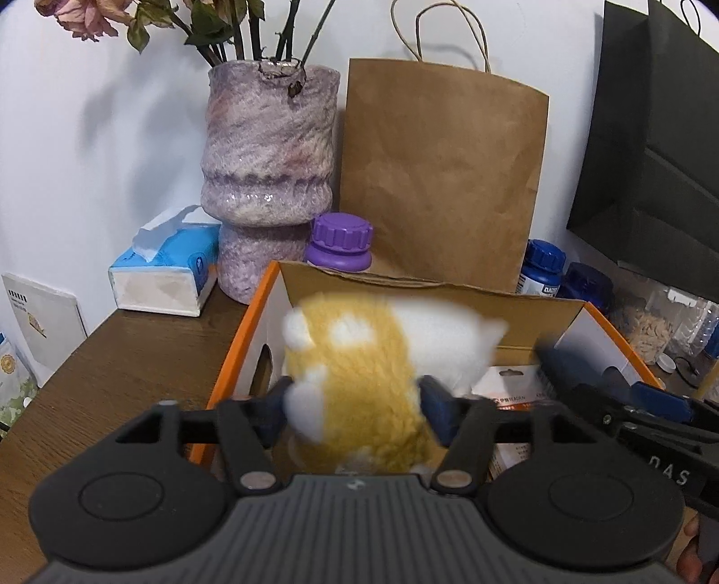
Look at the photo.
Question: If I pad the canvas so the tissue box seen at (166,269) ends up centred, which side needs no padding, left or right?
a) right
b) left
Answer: a) right

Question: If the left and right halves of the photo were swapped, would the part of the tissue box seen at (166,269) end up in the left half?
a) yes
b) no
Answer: b) no

